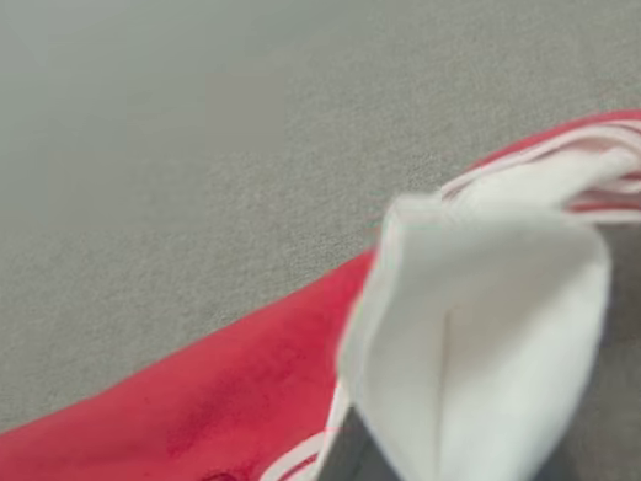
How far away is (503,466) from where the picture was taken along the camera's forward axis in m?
0.06

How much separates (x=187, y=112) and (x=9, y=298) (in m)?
0.14

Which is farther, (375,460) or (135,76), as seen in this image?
(135,76)

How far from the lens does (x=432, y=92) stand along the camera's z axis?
10.16 inches

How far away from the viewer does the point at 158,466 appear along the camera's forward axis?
8.03 inches

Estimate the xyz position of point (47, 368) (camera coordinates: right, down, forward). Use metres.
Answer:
(-0.118, 0.057, 0.296)

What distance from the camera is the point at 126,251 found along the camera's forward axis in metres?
0.32

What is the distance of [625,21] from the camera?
0.716 feet

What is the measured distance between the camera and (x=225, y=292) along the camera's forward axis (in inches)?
9.92

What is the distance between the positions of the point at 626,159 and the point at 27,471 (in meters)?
0.22

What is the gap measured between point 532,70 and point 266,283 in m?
0.13

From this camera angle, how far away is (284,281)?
235 millimetres

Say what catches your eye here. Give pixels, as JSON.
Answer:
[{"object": "white sleeve", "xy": [477, 337]}]

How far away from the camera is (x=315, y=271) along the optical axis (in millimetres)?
229

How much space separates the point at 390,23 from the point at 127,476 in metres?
0.25

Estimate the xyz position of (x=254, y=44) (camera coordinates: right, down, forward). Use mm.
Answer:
(-71, -218, 709)

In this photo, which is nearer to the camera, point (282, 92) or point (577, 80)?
point (577, 80)

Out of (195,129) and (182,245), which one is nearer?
(182,245)
